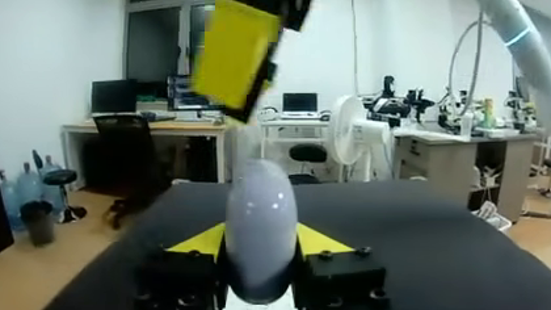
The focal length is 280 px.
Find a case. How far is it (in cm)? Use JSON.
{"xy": [260, 231], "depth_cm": 8.5}
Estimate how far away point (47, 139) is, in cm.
202.7
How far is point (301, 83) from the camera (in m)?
2.808
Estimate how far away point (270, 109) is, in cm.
245.0
